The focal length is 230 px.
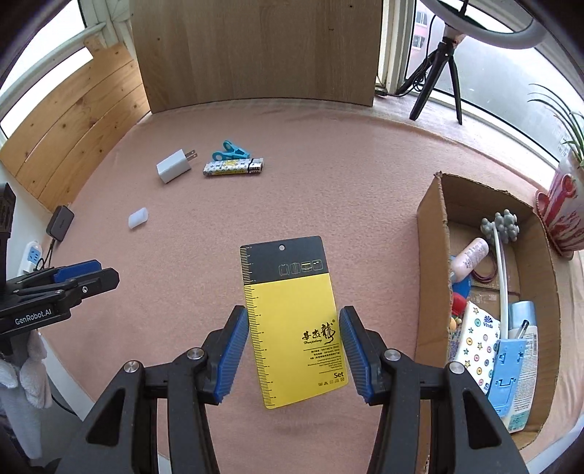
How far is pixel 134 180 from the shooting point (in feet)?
0.992

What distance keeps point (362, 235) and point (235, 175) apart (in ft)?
0.571

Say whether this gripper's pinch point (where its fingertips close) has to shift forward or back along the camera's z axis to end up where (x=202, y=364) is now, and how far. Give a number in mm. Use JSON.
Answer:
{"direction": "back", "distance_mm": 59}

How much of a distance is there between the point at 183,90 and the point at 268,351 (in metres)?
0.560

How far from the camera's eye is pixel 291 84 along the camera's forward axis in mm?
343

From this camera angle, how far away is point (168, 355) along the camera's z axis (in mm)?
180

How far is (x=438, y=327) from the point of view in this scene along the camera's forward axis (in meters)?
0.129

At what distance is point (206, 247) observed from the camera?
22.9 cm

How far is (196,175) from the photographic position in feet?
0.927

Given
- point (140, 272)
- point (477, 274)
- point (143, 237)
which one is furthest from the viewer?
point (143, 237)

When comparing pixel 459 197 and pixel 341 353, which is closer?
pixel 341 353

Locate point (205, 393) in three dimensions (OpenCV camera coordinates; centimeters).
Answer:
(-2.9, 4.7, 6.0)

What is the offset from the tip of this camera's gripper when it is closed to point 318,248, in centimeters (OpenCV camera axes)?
(1.4, -3.9, 0.1)

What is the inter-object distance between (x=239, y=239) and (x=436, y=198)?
0.646 feet

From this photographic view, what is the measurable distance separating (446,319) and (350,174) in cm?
20.0

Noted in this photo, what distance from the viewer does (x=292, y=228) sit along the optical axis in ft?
0.756

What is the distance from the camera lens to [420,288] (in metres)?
0.187

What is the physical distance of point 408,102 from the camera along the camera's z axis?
1.169 feet

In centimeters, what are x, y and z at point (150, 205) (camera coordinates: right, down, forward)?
(-20.3, -6.7, 26.8)

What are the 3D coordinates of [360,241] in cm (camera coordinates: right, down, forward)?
(6.7, -1.1, 21.7)

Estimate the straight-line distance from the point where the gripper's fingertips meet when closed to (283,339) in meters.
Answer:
0.019

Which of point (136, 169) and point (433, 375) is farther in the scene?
point (136, 169)

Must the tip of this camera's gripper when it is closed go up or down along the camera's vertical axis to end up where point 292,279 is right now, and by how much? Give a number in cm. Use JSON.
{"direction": "up", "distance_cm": 2.2}

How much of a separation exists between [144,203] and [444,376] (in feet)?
1.199

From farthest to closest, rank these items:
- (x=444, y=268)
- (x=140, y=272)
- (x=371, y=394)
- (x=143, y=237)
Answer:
(x=143, y=237) > (x=140, y=272) > (x=444, y=268) > (x=371, y=394)

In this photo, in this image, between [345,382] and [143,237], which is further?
[143,237]

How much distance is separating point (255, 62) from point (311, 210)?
34.1 cm
